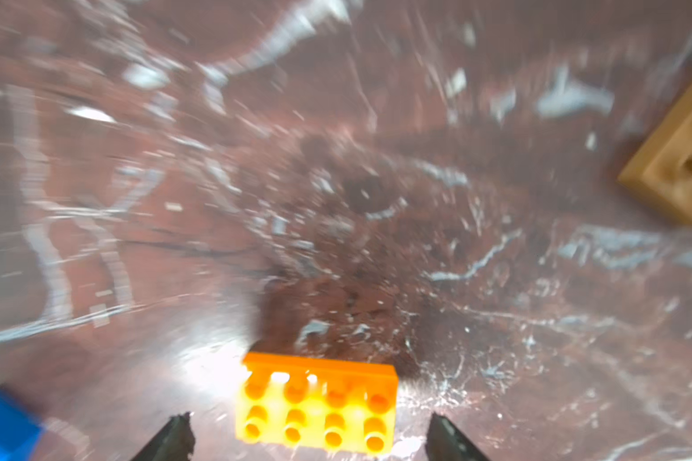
the orange brick seen at (x=309, y=402) distance (gripper tips):
19 millimeters.
